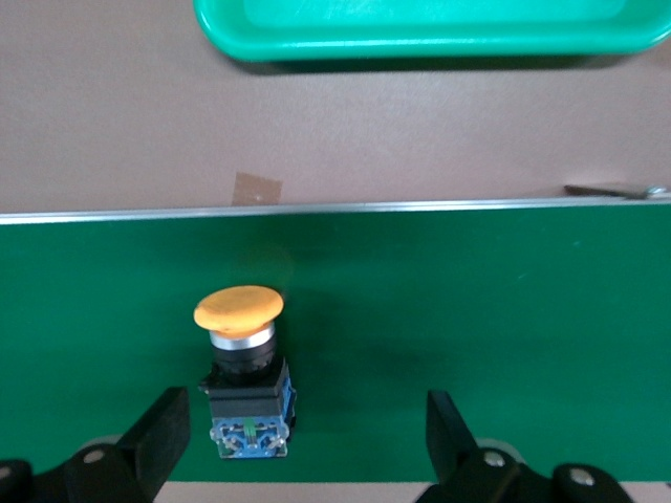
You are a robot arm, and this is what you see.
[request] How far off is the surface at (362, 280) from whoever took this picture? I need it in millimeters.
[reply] 192
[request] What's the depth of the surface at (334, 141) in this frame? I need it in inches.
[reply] 9.7
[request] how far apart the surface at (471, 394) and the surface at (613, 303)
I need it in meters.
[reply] 0.081
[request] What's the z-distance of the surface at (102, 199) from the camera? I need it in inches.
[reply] 10.3
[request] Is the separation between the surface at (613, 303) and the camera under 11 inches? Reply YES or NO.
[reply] YES
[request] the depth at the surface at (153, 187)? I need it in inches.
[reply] 10.2
